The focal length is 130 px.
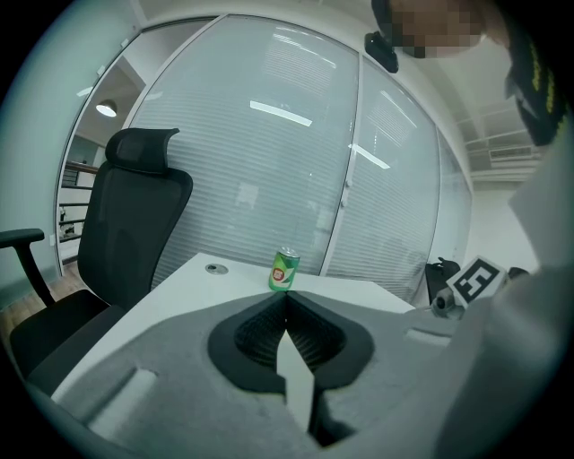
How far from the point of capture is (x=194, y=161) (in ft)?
1.429

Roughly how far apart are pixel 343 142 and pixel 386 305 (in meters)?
0.712

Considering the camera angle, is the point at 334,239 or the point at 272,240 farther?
the point at 334,239

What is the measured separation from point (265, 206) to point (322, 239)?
284 mm

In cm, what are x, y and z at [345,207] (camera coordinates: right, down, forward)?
(26.5, -9.2, 58.2)

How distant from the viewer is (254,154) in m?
0.484

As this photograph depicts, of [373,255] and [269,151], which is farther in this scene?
[373,255]

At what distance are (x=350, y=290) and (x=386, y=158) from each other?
0.731 m

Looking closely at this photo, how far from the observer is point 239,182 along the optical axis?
0.486 metres

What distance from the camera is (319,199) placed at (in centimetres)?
56.3

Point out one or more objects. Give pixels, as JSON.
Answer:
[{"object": "round ceiling lamp", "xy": [108, 108]}]

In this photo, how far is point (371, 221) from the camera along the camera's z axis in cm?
63.8

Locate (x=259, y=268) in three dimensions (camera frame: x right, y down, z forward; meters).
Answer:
(-0.097, 0.143, 0.456)

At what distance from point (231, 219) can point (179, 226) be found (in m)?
0.218

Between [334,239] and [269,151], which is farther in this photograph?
[334,239]

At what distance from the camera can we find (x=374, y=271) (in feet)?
2.261

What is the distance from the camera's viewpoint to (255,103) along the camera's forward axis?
1.474ft

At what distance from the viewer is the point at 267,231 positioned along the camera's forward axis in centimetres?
53.4
